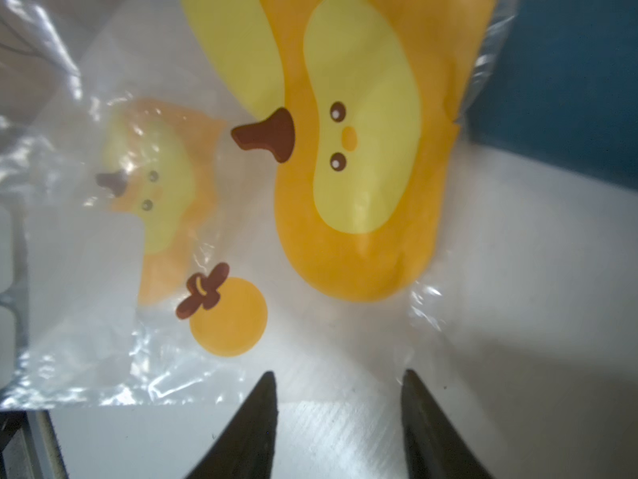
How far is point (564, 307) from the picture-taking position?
0.109 meters

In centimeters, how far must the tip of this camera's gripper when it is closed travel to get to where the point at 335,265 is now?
5.0

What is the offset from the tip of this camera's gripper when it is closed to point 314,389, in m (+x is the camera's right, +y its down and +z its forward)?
(-0.009, 0.024, 0.047)

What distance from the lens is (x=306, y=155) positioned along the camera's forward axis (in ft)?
0.391

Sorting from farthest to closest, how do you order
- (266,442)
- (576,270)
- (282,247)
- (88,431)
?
(88,431), (282,247), (576,270), (266,442)

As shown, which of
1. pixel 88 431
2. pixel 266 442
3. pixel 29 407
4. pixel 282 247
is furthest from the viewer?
pixel 29 407

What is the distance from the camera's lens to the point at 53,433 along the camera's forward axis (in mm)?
208

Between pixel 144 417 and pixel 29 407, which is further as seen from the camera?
pixel 29 407

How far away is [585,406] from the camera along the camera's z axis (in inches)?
3.92

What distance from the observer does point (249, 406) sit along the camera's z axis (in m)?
0.078

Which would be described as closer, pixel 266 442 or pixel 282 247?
pixel 266 442

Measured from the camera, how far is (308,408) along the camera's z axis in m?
0.141

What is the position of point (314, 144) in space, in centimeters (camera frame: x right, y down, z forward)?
(-0.2, -3.8, 11.5)

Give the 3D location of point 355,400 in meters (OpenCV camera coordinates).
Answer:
(0.019, 0.075, 0.133)

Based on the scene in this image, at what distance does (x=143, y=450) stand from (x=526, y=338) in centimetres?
22.3

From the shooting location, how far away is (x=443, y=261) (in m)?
0.133

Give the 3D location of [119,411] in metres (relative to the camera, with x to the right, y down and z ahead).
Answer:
(-0.132, 0.107, 0.189)

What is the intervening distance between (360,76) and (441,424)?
0.109 metres

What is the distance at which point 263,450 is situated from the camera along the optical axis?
0.082 m

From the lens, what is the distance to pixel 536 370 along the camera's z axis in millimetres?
108

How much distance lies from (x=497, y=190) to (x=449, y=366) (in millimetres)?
84

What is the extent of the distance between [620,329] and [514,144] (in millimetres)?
87

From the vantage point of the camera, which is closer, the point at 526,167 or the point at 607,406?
the point at 607,406

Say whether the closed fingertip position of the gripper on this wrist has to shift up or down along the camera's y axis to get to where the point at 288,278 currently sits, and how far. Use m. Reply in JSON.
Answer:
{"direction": "up", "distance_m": 0.027}

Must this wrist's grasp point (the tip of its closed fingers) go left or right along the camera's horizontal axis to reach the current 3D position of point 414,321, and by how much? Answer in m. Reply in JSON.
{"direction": "right", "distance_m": 0.041}

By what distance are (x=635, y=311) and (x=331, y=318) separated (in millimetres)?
130

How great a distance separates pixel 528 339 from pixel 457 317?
0.094 feet
